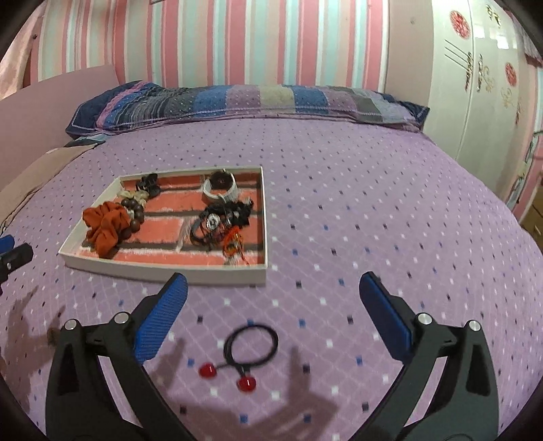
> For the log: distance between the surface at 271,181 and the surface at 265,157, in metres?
0.117m
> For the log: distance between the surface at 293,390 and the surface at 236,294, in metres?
0.123m
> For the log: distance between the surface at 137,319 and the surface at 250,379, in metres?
0.123m
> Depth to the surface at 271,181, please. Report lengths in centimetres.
42.2cm
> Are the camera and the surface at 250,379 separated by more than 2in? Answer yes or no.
yes
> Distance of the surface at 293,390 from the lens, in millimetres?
135mm
